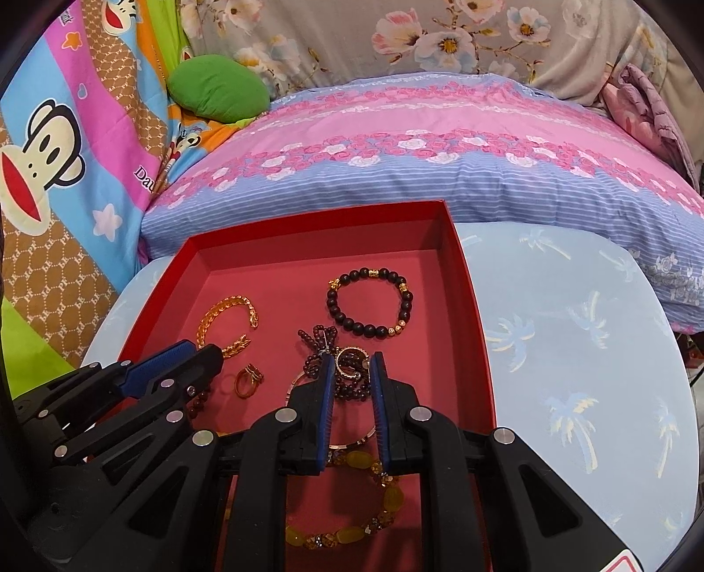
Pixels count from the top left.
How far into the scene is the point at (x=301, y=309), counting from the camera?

206 millimetres.

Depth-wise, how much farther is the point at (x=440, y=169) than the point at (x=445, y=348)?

90 millimetres.

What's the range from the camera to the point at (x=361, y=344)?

177 millimetres.

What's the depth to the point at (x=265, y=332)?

198 millimetres.

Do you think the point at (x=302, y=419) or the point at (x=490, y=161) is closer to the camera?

The point at (x=302, y=419).

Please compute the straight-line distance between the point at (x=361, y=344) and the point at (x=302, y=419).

103 millimetres.

